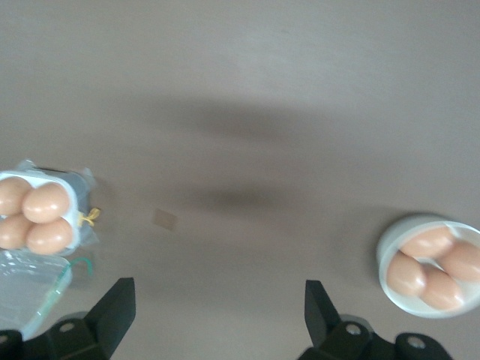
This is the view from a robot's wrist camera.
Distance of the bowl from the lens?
32.4 centimetres
